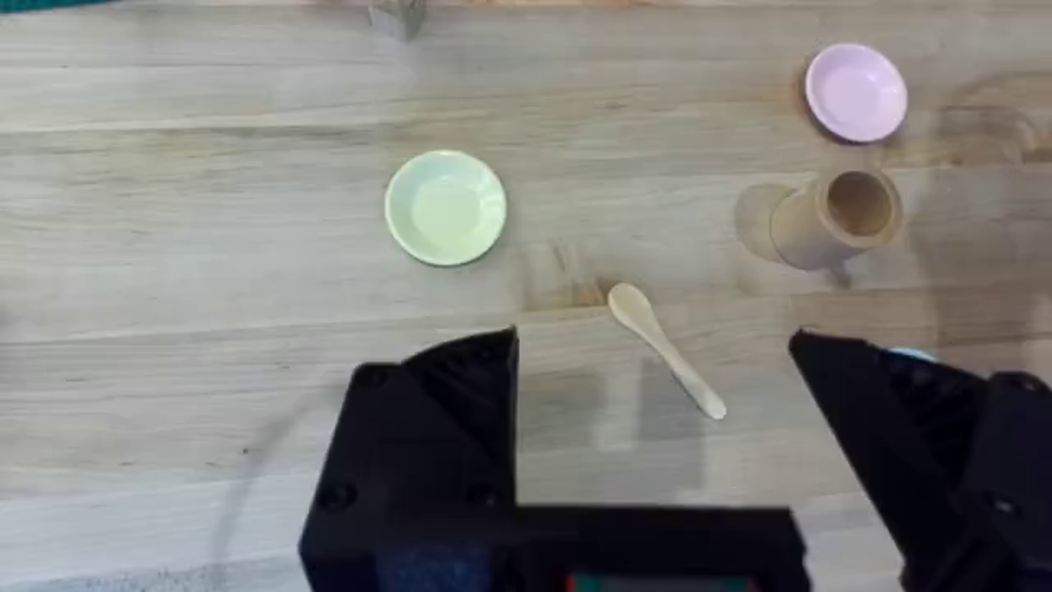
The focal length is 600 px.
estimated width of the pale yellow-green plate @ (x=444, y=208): 8cm
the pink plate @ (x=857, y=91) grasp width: 8cm
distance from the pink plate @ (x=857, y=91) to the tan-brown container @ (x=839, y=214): 12cm
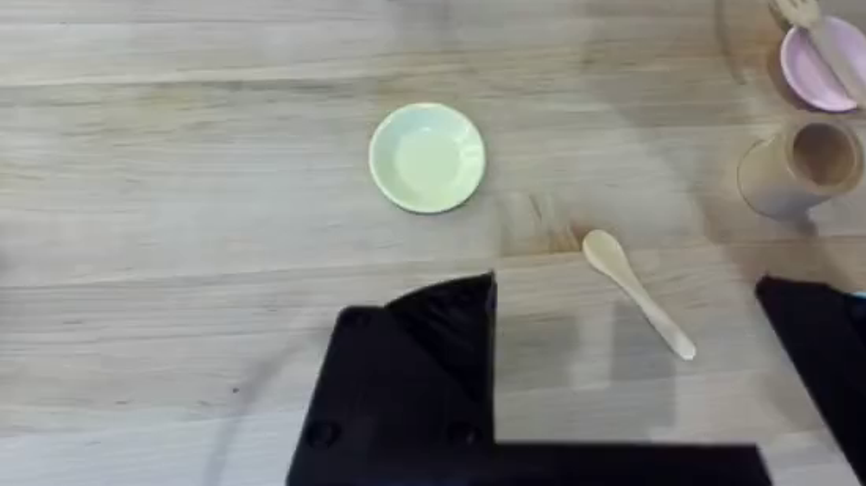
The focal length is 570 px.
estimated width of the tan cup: 5cm
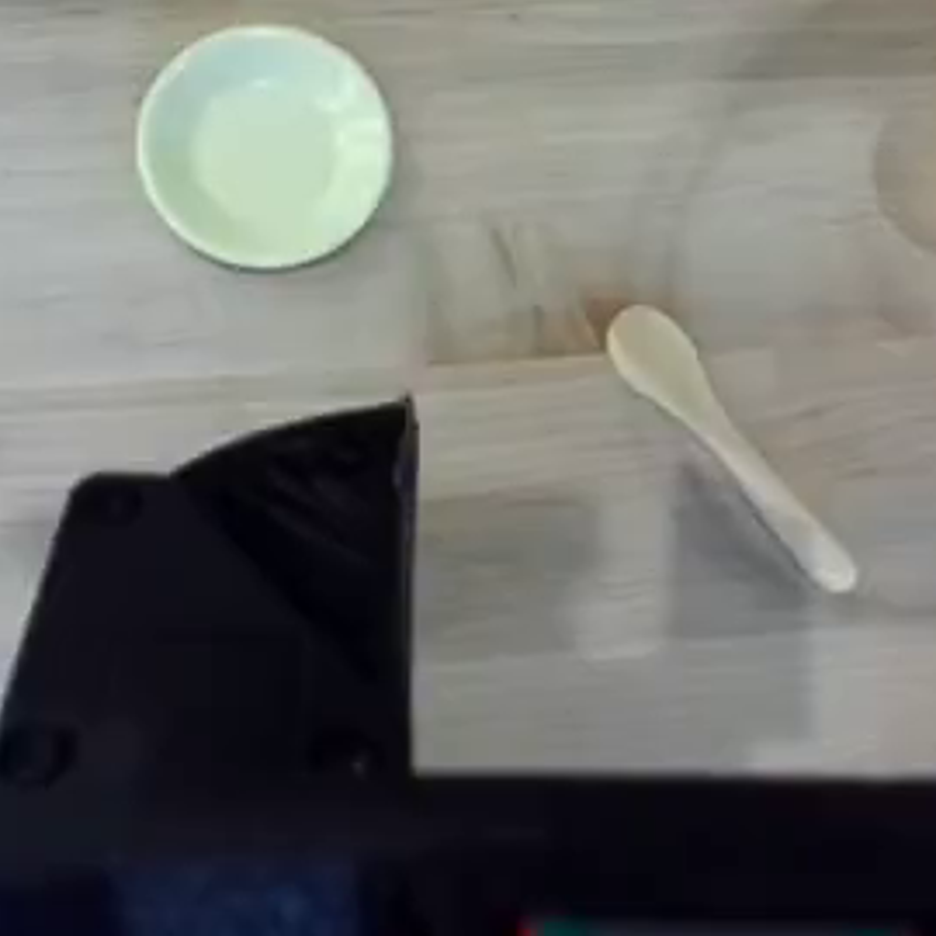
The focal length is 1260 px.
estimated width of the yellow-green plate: 8cm
